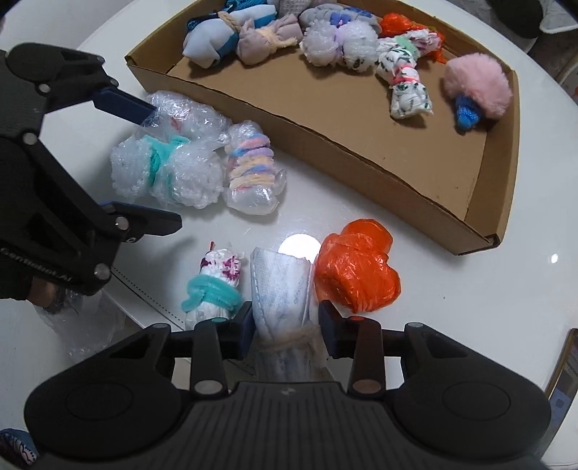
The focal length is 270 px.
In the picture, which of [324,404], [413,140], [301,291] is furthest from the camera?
[413,140]

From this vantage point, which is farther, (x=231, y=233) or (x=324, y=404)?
(x=231, y=233)

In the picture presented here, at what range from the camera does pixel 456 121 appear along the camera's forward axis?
0.567ft

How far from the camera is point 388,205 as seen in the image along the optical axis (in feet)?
0.50

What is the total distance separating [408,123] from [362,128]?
1.56 inches

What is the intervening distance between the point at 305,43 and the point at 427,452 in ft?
0.79

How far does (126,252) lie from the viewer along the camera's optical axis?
5.68 inches

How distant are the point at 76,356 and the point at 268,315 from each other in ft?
0.44

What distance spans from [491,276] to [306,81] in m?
0.20

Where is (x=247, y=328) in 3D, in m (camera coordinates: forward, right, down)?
(0.107, -0.019, 0.030)

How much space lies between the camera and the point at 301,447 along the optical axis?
4.0 cm

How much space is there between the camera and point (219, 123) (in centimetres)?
15.2

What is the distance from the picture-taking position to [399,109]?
163 millimetres

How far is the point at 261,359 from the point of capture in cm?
11.5

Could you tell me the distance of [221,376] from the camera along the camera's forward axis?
0.06 metres

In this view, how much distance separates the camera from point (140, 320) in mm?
133

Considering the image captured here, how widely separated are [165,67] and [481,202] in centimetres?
27.1

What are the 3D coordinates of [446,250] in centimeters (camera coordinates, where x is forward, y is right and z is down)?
(15.3, 9.8, -0.3)

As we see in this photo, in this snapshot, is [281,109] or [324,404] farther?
[281,109]

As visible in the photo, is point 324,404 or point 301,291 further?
point 301,291

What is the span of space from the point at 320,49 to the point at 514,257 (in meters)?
0.21

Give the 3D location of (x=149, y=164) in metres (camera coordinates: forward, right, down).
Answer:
(0.140, -0.089, -0.056)

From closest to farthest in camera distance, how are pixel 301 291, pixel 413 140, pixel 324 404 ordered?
pixel 324 404, pixel 301 291, pixel 413 140
